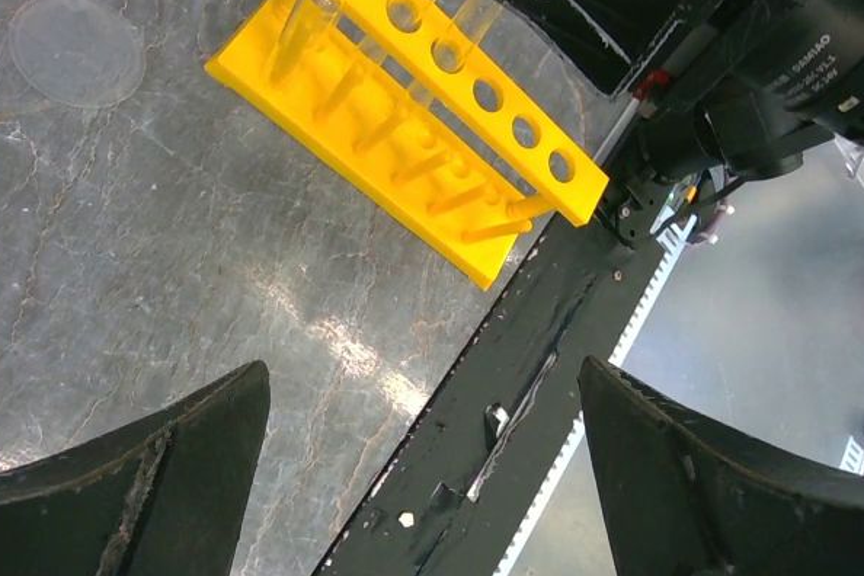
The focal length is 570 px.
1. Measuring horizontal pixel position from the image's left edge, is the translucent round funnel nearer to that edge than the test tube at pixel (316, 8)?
yes
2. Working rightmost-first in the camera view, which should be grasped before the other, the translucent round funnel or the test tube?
the test tube
